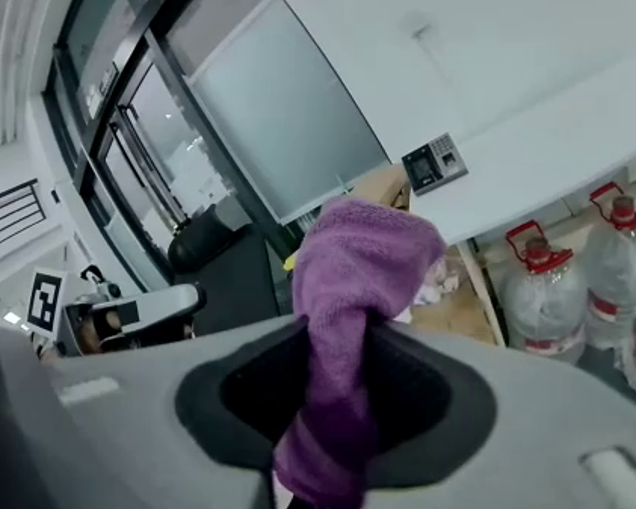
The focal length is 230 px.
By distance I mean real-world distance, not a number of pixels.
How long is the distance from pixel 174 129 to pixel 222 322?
5.051ft

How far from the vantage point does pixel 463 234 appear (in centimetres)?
34.4

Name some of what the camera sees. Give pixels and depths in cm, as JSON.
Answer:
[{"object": "purple cloth", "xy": [352, 277], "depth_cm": 10.1}]

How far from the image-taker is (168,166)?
1655mm

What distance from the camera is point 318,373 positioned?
0.104 meters

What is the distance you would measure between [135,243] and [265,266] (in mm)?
2506

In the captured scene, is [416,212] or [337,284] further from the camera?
[416,212]

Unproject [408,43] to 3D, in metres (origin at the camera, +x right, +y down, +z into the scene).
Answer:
(0.340, -0.779, 0.586)

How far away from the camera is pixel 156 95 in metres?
1.324

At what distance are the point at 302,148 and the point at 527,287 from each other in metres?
1.290

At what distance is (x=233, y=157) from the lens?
4.703ft

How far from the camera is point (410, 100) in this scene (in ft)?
2.325

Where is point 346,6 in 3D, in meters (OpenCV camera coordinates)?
(0.100, -0.946, 0.559)

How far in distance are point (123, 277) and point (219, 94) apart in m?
2.898

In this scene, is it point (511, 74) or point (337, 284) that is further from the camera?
point (511, 74)

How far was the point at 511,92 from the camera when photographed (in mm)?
557

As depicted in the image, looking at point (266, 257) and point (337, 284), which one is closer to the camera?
point (337, 284)

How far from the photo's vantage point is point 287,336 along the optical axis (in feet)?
0.299
